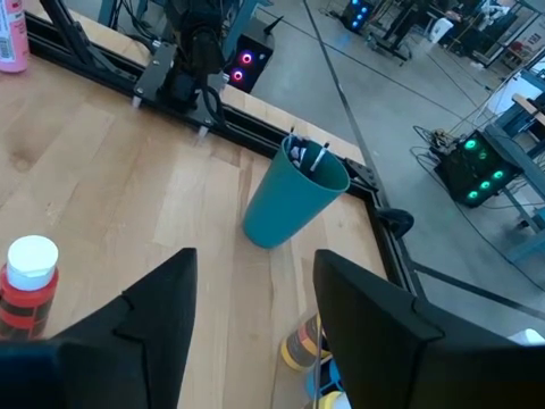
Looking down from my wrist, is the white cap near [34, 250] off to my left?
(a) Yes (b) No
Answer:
a
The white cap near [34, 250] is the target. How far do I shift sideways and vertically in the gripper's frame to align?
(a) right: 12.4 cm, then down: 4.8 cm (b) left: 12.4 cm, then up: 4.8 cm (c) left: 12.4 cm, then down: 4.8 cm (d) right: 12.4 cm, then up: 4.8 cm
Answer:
c
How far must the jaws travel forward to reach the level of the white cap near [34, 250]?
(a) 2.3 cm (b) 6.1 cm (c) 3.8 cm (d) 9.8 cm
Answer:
d
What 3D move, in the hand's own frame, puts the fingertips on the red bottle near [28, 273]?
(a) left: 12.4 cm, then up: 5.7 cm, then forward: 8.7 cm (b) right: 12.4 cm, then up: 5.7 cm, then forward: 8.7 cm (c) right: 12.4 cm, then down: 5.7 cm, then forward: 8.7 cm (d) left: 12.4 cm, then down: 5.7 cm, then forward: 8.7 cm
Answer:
d
